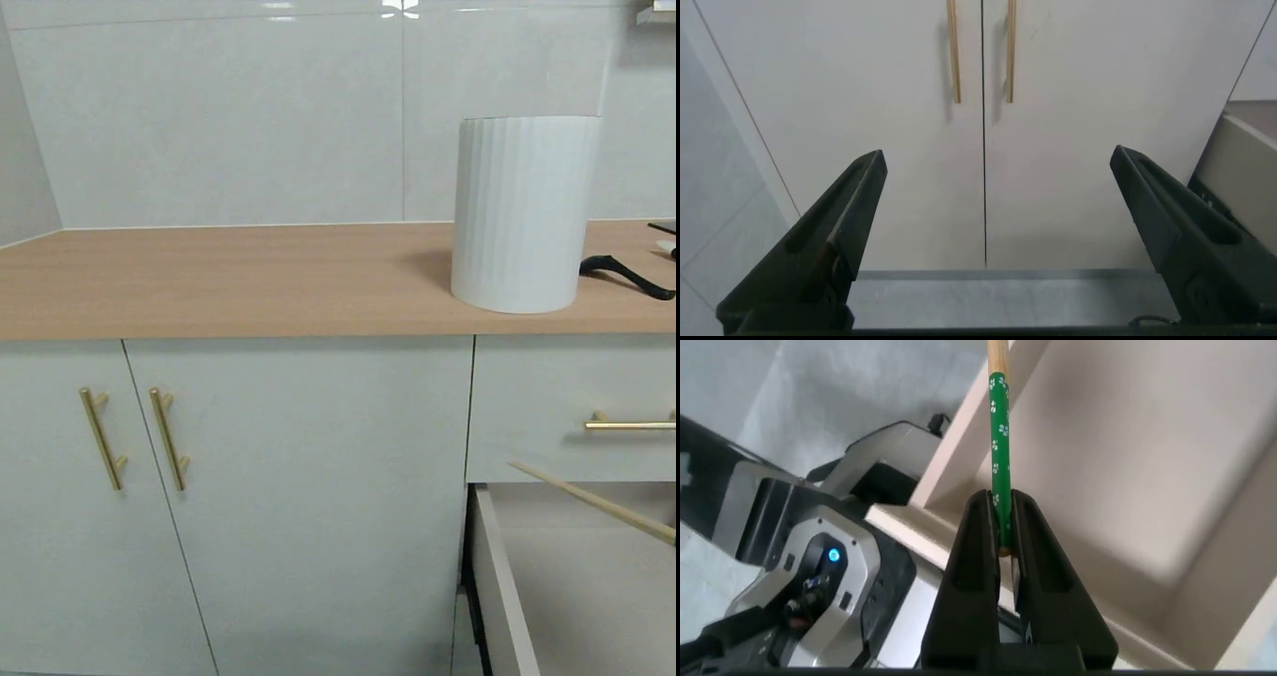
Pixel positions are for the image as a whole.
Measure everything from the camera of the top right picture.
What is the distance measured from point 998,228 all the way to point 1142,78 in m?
0.418

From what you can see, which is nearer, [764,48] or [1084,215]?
[764,48]

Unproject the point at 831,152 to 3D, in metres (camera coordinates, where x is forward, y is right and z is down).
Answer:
(0.578, -0.286, -0.039)

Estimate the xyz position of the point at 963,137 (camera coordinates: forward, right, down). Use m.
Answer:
(0.560, -0.032, -0.065)

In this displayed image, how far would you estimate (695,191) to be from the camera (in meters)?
0.475

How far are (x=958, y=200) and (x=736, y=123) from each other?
1.448ft

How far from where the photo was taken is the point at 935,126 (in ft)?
1.794

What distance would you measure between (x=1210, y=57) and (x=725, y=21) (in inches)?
29.56

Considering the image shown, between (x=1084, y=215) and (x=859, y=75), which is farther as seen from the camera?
(x=1084, y=215)

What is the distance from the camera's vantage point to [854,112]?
0.531 meters

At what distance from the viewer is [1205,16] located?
0.441 m

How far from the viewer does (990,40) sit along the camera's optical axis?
46.3 cm

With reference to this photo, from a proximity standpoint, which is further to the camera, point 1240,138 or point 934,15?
point 1240,138

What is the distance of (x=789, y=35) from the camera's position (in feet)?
1.500

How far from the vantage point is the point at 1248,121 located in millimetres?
525

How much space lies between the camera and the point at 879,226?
69.3 cm

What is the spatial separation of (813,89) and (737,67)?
0.121 meters
